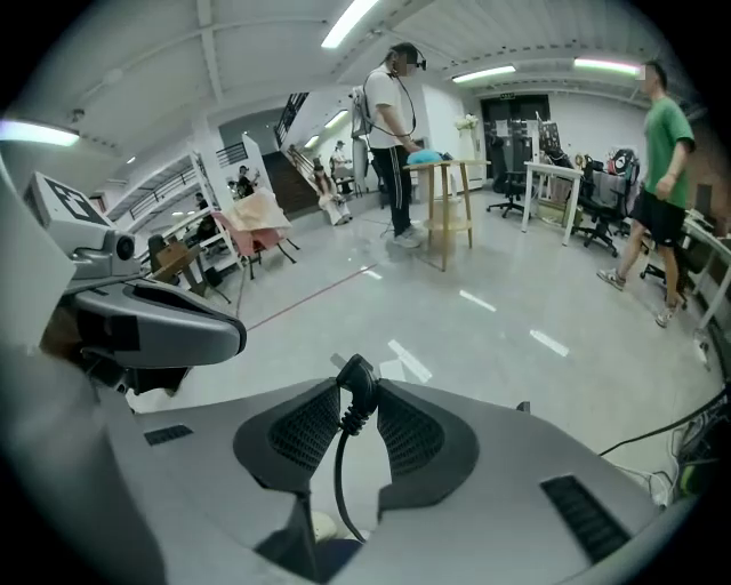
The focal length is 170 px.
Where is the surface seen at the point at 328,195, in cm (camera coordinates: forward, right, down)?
(277.4, -58.4, -169.8)

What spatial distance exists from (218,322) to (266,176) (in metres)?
5.279

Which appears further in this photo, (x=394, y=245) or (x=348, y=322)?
(x=394, y=245)

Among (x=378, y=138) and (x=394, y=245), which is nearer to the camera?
(x=378, y=138)

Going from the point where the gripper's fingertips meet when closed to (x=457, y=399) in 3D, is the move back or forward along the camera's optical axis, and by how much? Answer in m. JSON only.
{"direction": "back", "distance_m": 0.038}

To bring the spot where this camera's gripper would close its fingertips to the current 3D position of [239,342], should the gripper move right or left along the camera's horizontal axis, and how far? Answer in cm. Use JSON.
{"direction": "left", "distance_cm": 6.7}

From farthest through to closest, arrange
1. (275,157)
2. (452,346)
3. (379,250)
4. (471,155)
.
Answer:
(275,157)
(471,155)
(379,250)
(452,346)

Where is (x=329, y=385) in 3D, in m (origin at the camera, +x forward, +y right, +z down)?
(0.096, -0.019, 0.056)

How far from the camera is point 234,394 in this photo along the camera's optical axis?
0.704 m

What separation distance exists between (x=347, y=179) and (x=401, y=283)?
126.96 inches

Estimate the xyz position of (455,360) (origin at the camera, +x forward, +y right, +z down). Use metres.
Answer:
(0.663, 0.401, 0.291)

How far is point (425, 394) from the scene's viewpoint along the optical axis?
3.06 inches

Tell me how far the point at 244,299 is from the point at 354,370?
1783 millimetres

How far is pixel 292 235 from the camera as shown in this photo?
2.955 metres

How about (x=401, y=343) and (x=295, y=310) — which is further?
(x=295, y=310)

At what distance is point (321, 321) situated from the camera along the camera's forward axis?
3.393ft

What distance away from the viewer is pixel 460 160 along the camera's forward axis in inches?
28.38

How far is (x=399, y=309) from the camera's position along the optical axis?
3.240ft

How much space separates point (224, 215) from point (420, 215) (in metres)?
2.571

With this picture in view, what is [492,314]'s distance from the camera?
0.792m

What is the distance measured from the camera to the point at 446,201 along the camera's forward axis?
3.280 ft

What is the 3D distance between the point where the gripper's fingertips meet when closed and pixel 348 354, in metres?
0.745

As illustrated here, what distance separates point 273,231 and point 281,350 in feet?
4.160

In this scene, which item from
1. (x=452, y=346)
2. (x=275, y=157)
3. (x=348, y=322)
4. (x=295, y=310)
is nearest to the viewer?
(x=452, y=346)

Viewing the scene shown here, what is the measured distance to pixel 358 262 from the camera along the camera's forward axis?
158.7cm

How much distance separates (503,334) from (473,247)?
992mm

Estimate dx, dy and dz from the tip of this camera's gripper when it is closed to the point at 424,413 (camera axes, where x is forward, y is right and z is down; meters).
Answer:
(-0.045, 0.033, -0.003)
